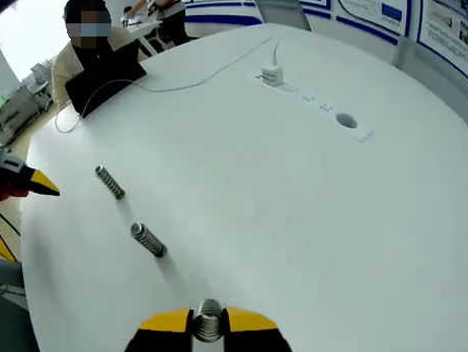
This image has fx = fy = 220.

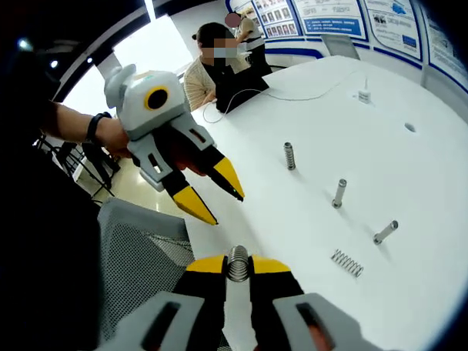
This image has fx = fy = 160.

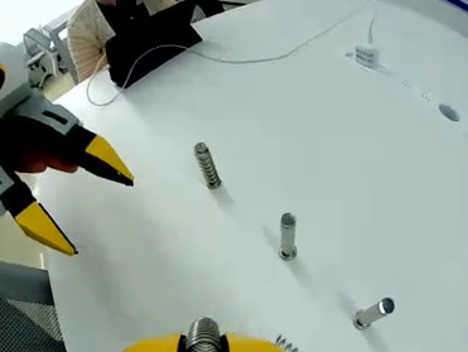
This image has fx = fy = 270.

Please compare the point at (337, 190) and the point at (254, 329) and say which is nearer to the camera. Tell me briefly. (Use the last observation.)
I'd say the point at (254, 329).

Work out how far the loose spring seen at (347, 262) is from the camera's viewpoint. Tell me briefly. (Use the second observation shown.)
6.1 in from the camera.

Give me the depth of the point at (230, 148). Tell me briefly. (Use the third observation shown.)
Maybe 12.8 in.

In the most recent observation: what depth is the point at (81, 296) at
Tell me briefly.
It's about 9.0 in away.

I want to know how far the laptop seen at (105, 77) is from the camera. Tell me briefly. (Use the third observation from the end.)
18.0 in or so.

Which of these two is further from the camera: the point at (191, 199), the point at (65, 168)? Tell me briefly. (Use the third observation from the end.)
the point at (65, 168)

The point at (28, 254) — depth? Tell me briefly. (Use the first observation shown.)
8.3 in or so.

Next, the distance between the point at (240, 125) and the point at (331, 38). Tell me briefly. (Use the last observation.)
Estimated: 13.4 in.

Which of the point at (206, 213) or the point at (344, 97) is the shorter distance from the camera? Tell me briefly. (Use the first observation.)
The point at (206, 213) is closer to the camera.

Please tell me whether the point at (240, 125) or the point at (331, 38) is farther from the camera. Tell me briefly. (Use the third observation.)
I think the point at (331, 38).

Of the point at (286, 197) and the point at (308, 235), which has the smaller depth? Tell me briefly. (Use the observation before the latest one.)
The nearer one is the point at (308, 235).

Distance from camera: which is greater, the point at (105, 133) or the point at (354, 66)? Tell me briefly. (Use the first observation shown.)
The point at (354, 66), I'd say.

